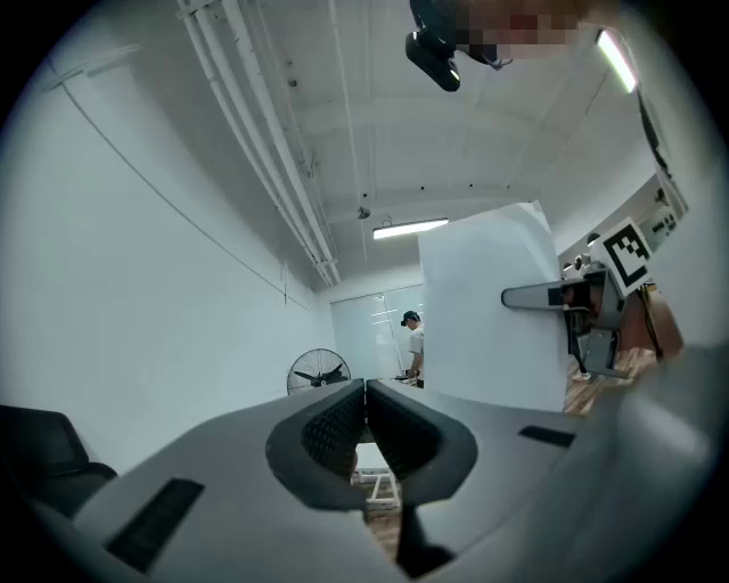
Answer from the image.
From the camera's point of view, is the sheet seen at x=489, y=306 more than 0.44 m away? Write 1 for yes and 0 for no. 0
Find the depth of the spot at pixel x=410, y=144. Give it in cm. It's about 198.8 cm away.
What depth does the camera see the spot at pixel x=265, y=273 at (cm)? About 169.1 cm from the camera.
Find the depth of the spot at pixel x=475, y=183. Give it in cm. The depth is 281.2 cm.
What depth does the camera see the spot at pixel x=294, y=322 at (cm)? Its depth is about 219.8 cm.
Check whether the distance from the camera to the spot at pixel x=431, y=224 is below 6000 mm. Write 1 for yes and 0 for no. 1
